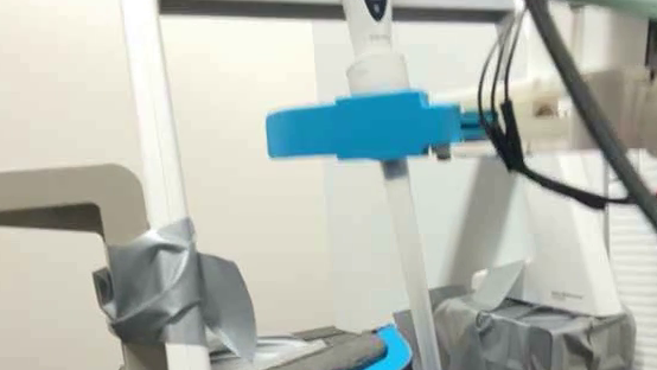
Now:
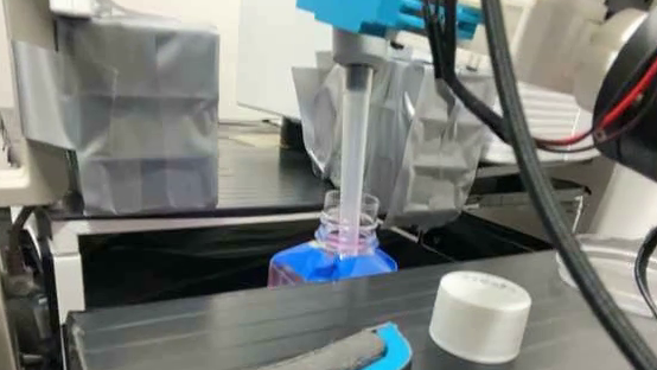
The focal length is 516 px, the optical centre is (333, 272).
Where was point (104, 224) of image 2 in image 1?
out of view
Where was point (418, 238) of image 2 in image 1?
out of view
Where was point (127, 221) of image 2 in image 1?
out of view
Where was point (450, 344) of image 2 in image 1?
out of view
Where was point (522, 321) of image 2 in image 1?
out of view
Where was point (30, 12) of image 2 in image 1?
out of view
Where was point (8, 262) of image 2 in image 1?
out of view
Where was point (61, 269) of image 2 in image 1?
out of view
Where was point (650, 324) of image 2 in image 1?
out of view
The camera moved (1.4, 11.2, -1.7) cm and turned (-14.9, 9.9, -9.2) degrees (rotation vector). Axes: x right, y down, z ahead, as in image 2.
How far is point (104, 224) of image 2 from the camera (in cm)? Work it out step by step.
Match in image 1: out of view, so can't triangulate
Depth ≈ 33.2 cm
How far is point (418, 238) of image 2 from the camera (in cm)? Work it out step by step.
Match in image 1: out of view, so can't triangulate
Depth ≈ 85.4 cm
